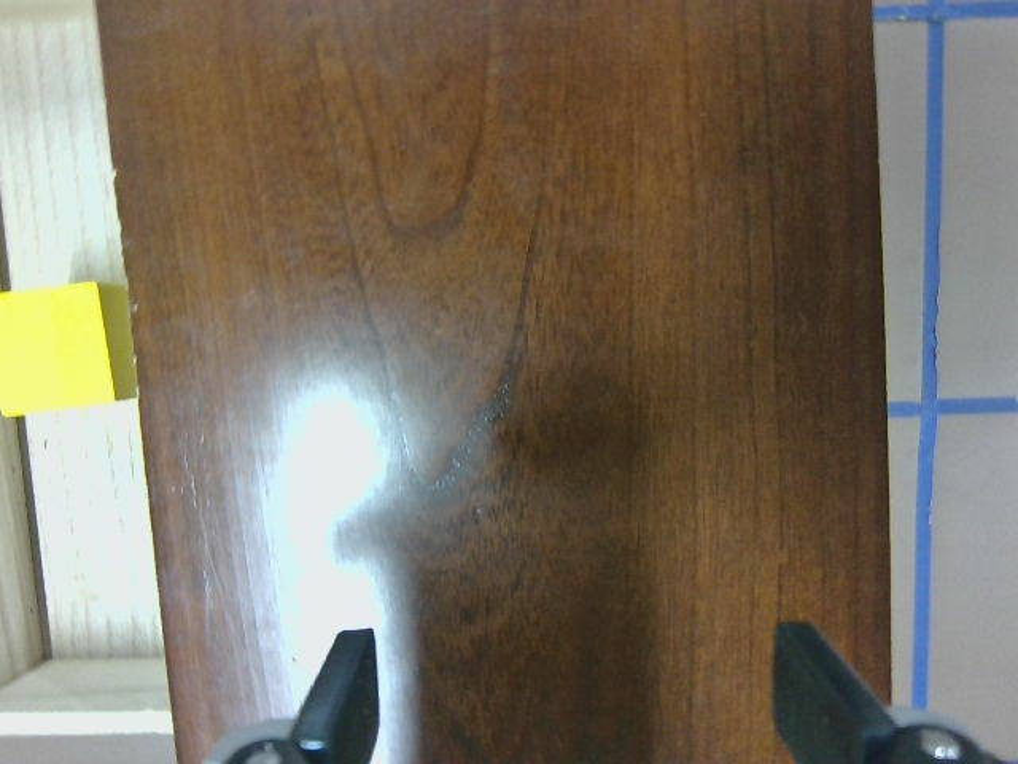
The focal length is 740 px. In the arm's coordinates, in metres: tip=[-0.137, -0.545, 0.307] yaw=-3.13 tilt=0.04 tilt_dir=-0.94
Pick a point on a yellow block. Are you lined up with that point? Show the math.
Yellow block: pixel (66, 335)
Spot straight below the gripper: (555, 527)
Offset right in the picture ≈ -0.196 m
Offset up in the picture ≈ 0.069 m
Picture right, in the arm's axes = (cos(yaw), sin(yaw)) = (cos(-3.13), sin(-3.13)) = (-1.000, -0.012)
Picture up, in the arm's axes = (-sin(yaw), cos(yaw)) = (0.012, -1.000)
Move = offset right * picture right + offset up * picture up = -0.196 * (-1.000, -0.012) + 0.069 * (0.012, -1.000) = (0.197, -0.067) m
New position = tip + move = (-0.137, -0.545) + (0.197, -0.067) = (0.060, -0.612) m
Length of the move = sqrt(0.197^2 + (-0.067)^2) = 0.208 m
Lined up (within 0.02 m)? 0.208 >= 0.02, so no
